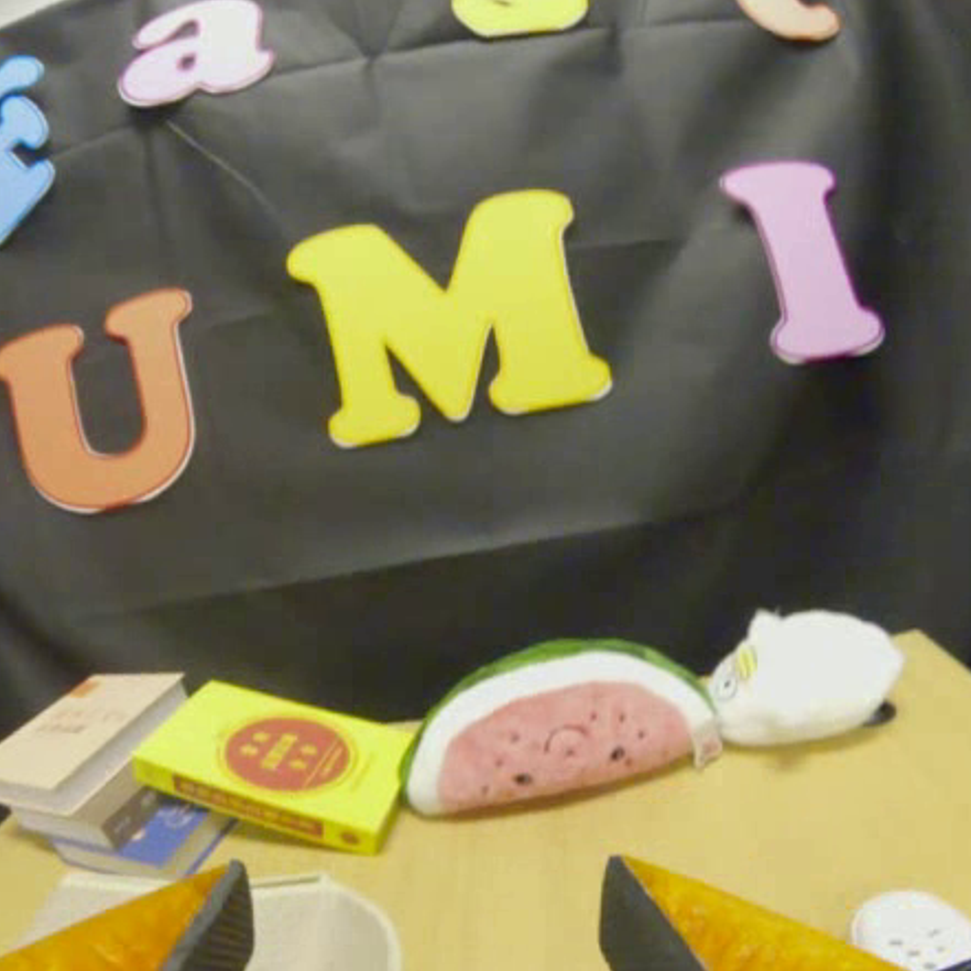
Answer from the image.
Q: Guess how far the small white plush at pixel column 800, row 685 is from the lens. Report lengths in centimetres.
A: 58.0
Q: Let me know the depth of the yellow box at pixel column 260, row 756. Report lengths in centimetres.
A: 64.6
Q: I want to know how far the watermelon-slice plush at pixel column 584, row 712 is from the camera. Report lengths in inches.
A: 24.0
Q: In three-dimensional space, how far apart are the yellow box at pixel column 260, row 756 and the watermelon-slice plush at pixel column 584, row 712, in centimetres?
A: 31.0
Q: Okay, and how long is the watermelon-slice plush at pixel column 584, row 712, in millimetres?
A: 281
